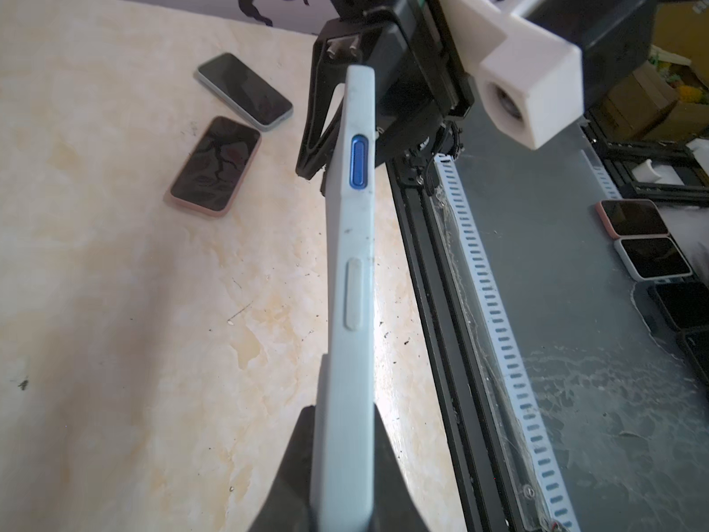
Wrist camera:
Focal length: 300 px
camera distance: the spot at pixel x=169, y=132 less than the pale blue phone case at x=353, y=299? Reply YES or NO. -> NO
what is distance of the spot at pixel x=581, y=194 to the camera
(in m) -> about 0.592 m
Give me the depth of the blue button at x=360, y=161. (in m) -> about 0.082 m
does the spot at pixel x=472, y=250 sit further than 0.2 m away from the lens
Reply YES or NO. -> YES
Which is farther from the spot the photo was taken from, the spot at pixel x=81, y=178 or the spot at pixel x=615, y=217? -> the spot at pixel x=615, y=217
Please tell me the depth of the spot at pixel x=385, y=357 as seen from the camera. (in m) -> about 0.363 m
